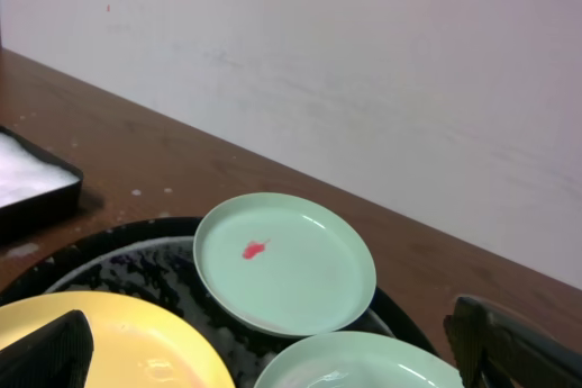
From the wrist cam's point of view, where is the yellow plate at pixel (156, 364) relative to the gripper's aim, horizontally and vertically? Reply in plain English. The gripper is lined up with the yellow plate once it moves 8 centimeters left and 15 centimeters down.
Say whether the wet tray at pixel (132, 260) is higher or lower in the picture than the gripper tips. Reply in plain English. The wet tray at pixel (132, 260) is higher in the picture.
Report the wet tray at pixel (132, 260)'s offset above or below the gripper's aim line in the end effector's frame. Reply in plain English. The up/down move of the end effector in its own frame that lines it up with the wet tray at pixel (132, 260) is 13 centimeters down.
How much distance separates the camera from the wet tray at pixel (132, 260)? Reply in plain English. The distance from the camera to the wet tray at pixel (132, 260) is 36 centimeters.
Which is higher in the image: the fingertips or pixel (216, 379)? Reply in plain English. In the image, the fingertips appear higher than pixel (216, 379).
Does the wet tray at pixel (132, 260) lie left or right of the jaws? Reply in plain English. Relative to the end effector, the wet tray at pixel (132, 260) falls on the left.
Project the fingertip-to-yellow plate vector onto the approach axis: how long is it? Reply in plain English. Along the gripper's pointing direction, the yellow plate lies ahead of the fingertips by 12 centimeters.
